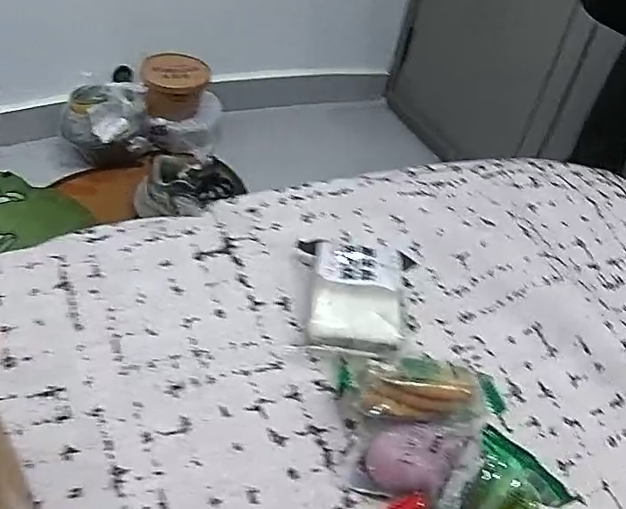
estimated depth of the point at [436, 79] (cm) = 148
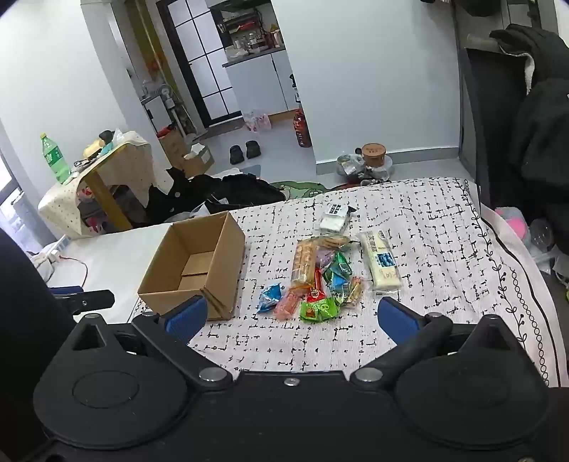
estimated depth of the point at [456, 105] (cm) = 118
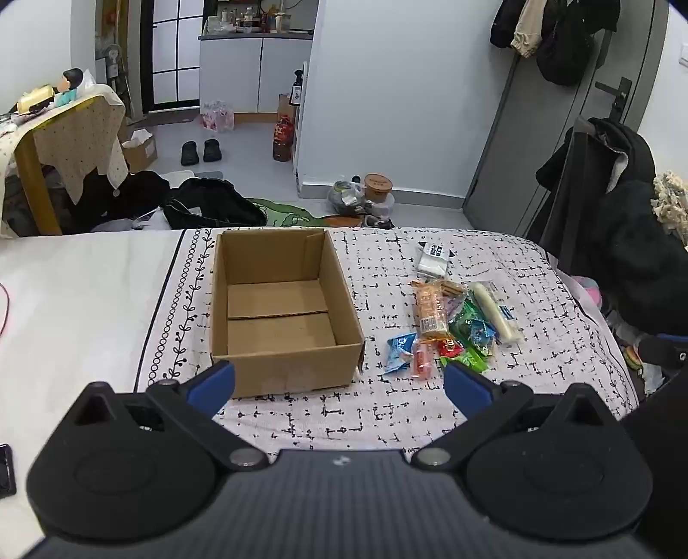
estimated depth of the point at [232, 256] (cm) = 44
